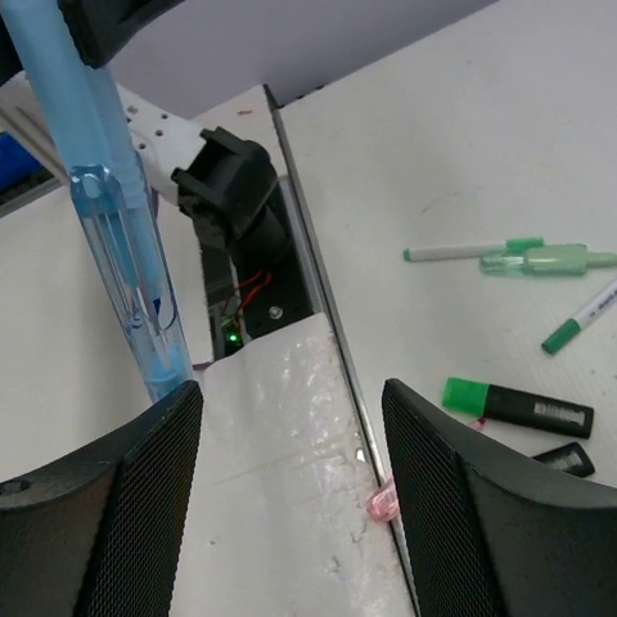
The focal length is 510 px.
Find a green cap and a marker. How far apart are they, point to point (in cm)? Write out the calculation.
Green cap: pixel (464, 395), depth ≈ 39.2 cm
Marker: pixel (567, 330), depth ≈ 39.1 cm
Difference in the image plane ≈ 9.5 cm
Depth difference = 39.2 - 39.1 = 0.1 cm
Distance = √(difference in the image plane² + depth difference²) = √(9.5² + 0.1²) = 9.5 cm
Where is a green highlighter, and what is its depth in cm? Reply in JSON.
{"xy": [567, 260], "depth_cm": 41.5}
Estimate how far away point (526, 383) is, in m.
0.391
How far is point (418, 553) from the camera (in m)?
0.106
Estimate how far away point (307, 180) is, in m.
0.592
